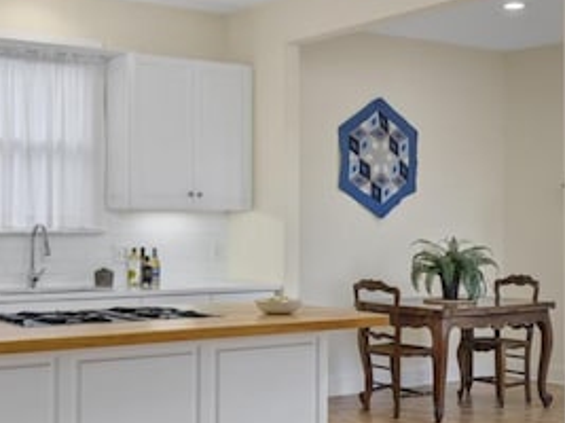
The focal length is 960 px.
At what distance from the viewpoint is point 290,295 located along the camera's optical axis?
20.9 feet

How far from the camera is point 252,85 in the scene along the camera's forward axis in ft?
22.0

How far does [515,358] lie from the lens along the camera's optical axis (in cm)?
803

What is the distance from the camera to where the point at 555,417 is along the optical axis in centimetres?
675

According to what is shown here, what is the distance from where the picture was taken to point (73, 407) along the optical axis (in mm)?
3432

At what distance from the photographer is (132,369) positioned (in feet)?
11.7

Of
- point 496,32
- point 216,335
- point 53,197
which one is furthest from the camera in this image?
point 496,32

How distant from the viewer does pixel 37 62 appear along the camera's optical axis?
6.03 m

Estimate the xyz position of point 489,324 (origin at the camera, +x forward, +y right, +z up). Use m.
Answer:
(6.86, 1.45, -0.80)

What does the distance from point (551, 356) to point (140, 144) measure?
12.9ft

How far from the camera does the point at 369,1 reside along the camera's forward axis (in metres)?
5.75

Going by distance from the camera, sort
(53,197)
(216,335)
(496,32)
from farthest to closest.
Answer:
(496,32) → (53,197) → (216,335)

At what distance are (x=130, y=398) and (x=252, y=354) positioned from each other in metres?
0.56

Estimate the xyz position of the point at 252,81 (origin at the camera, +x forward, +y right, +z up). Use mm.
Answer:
(6703, -210, 896)

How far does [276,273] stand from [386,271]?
1.60 m

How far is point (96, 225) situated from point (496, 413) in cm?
311

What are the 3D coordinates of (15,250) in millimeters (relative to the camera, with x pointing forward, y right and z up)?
(5919, -1665, -244)

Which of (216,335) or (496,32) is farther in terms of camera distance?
(496,32)

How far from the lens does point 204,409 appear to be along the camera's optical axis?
3.75 m

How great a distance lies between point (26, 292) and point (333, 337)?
2798 millimetres

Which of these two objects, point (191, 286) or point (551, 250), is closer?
point (191, 286)

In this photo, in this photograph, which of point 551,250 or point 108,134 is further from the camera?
point 551,250

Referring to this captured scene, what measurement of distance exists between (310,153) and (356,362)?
1683 mm
